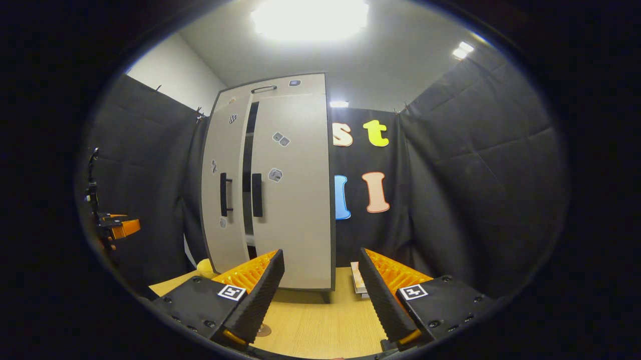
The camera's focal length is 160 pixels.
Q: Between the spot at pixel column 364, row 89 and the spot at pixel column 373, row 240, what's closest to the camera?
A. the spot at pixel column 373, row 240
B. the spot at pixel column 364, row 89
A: A. the spot at pixel column 373, row 240
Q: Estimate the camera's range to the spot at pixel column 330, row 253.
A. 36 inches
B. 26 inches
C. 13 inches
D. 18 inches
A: D. 18 inches
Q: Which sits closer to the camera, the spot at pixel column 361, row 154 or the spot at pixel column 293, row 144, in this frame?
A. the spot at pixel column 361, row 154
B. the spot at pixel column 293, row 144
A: B. the spot at pixel column 293, row 144
